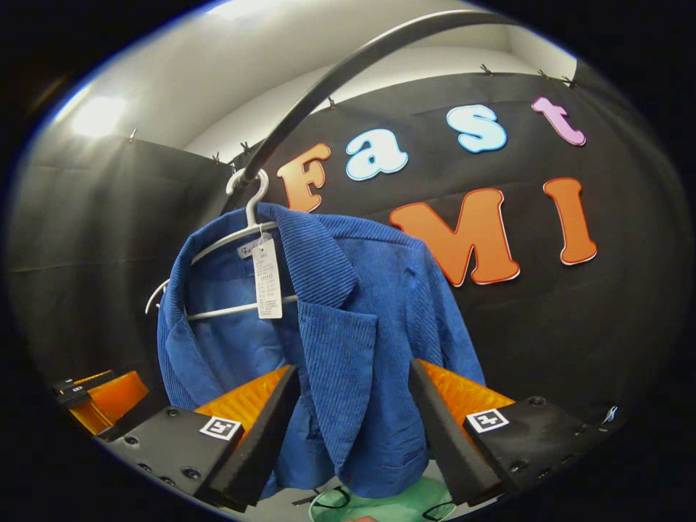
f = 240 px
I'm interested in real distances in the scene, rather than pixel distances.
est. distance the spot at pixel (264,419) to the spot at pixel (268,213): 246 mm
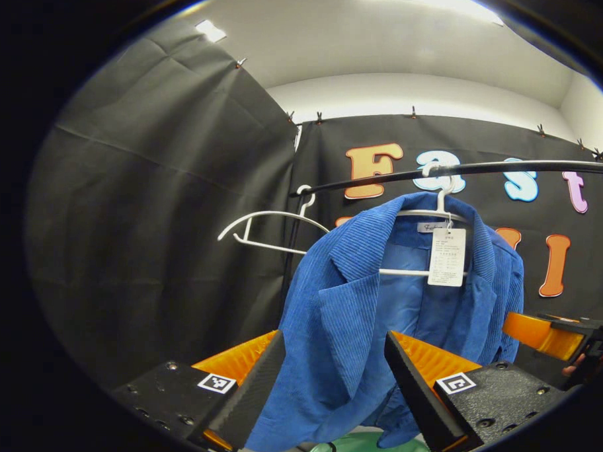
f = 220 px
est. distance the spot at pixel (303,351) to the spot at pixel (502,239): 348 mm
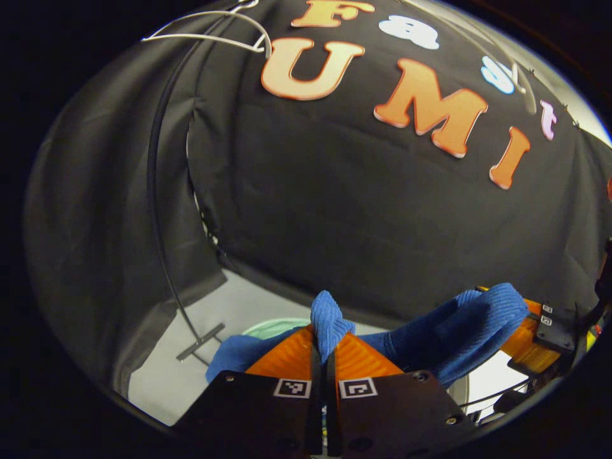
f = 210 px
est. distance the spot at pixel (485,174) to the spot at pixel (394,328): 1049 mm
